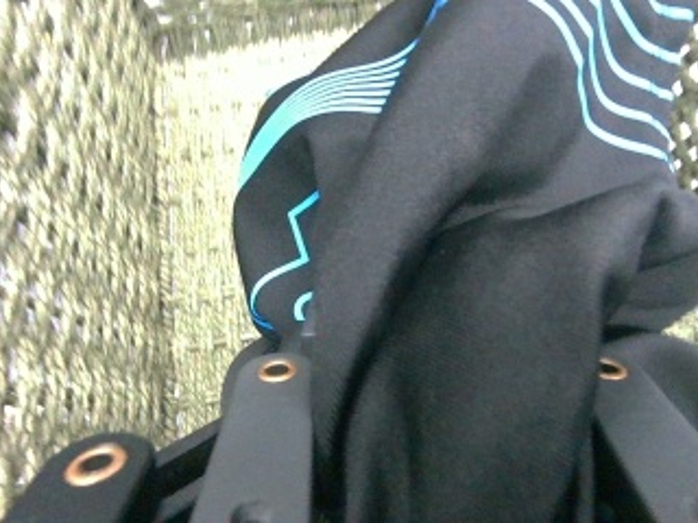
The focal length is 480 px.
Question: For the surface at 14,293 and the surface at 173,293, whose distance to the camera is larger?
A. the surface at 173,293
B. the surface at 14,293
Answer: A.

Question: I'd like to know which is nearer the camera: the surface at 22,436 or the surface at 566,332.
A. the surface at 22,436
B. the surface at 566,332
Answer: B.

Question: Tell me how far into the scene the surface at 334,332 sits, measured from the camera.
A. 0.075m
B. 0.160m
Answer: A.

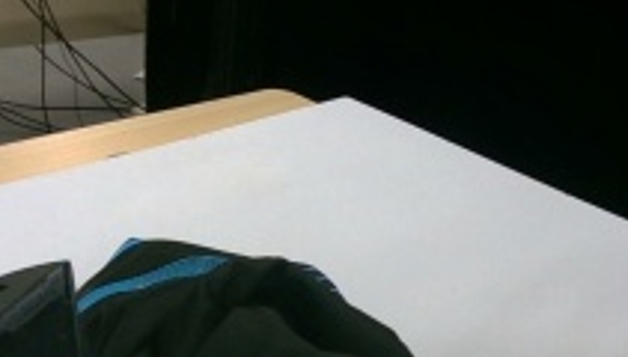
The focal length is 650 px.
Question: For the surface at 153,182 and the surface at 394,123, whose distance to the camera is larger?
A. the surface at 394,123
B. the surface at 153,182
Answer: A.

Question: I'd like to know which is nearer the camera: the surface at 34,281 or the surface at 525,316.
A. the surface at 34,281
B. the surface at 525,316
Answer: A.

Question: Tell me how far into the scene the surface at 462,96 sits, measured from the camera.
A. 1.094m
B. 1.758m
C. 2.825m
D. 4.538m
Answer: A.

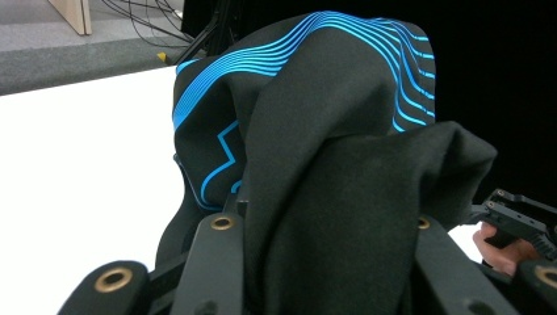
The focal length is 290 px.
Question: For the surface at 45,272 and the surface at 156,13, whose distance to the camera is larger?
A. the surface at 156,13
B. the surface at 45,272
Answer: A.

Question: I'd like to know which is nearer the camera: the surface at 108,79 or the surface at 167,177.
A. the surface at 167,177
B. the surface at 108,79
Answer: A.

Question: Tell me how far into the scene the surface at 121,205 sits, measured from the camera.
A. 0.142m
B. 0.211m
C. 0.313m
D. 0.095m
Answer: C.

